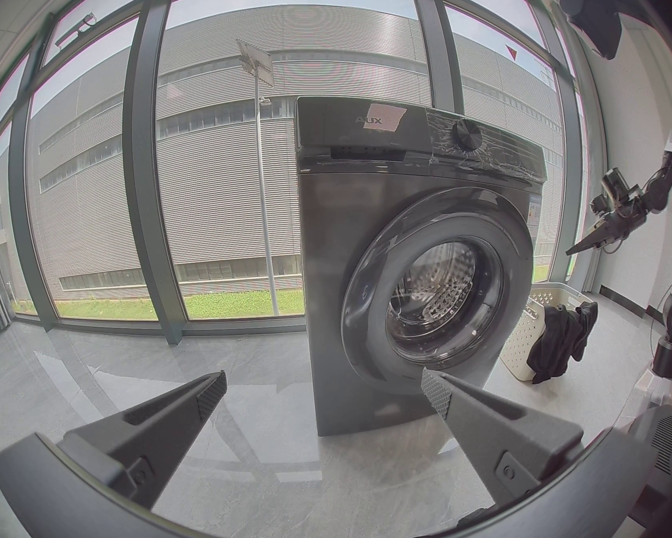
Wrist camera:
The distance from the camera to the spot at x=168, y=237 is 86.4 cm.
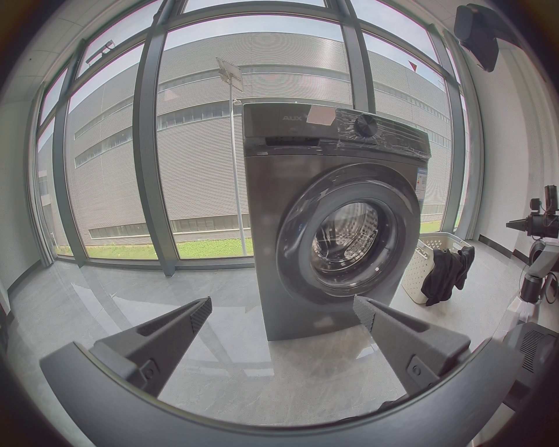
The distance from the camera to the spot at x=241, y=202 is 100.9 cm.
